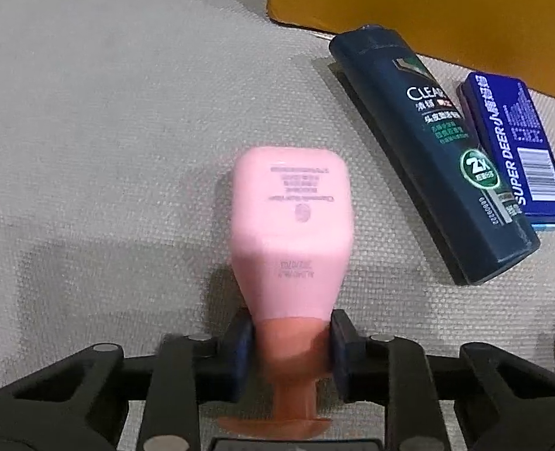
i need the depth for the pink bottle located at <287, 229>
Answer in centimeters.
13.1
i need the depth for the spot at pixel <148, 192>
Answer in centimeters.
19.1
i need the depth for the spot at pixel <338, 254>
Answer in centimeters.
13.1
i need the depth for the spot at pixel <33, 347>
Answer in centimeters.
16.1
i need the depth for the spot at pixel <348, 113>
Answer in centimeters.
21.0
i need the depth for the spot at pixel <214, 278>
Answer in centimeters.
17.5
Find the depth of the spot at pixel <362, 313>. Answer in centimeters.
16.8
